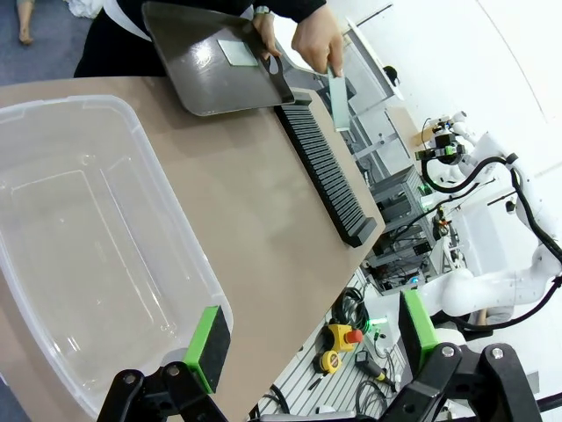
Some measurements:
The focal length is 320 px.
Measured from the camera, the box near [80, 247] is 0.340m away.
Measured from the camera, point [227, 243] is 0.546m away.
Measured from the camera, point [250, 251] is 0.581m away.
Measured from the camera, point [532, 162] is 3.253m away.
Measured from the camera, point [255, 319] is 0.522m away.
